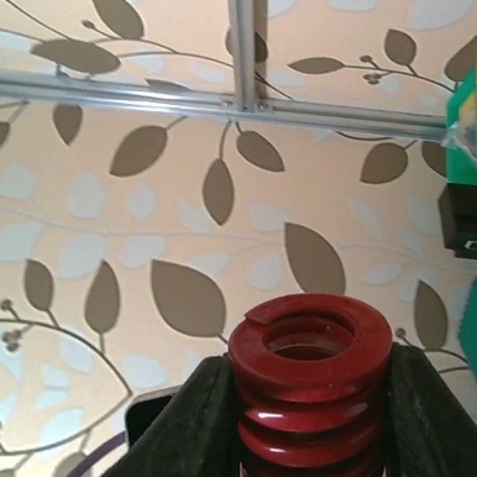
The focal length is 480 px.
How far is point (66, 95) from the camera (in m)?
0.781
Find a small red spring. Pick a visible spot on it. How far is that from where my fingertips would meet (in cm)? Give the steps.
Where the fingertips would meet: pixel (303, 373), depth ≈ 9.6 cm
Small red spring: pixel (334, 408), depth ≈ 8.2 cm
Forward = object depth − fingertip depth = 8.2 − 9.6 = -1.4 cm
Right of the fingertips ≈ 0.5 cm
Down from the fingertips ≈ 0.1 cm
Total distance = √(forward² + right² + down²) = √((-1.4)² + 0.5² + 0.1²) = 1.5 cm
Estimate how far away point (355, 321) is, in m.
0.097
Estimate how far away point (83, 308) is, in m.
0.701
